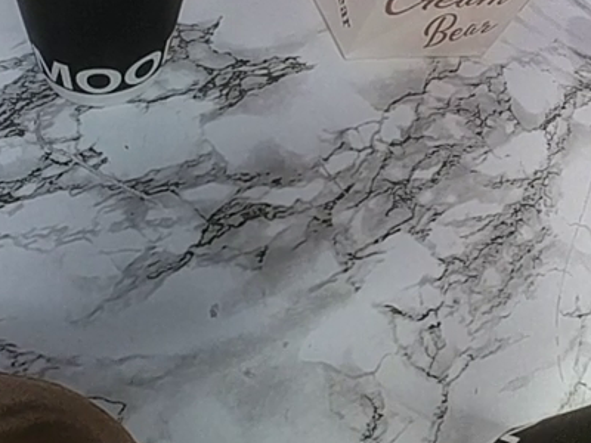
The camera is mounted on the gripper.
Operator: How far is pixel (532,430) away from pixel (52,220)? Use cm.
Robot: 21.0
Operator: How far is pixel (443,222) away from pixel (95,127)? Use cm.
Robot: 17.4
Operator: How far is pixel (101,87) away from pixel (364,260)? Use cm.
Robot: 13.9
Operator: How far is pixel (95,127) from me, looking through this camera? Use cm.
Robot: 21.1
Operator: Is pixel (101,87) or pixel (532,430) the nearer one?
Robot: pixel (532,430)
